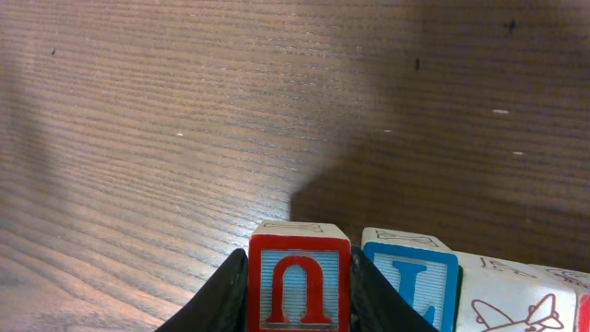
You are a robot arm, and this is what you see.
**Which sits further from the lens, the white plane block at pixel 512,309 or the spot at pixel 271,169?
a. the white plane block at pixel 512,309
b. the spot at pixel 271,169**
b. the spot at pixel 271,169

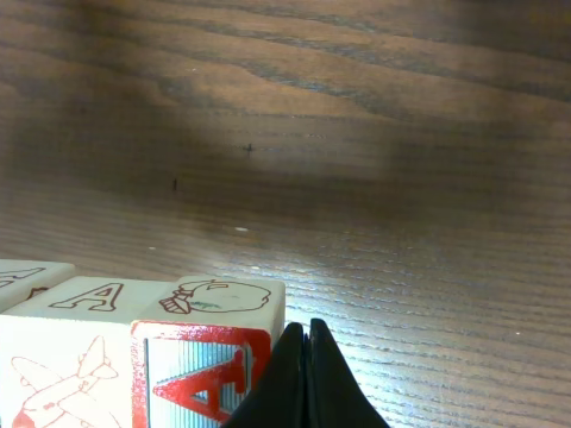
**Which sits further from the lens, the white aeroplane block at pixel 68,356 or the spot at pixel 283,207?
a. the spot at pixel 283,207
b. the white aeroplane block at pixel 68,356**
a. the spot at pixel 283,207

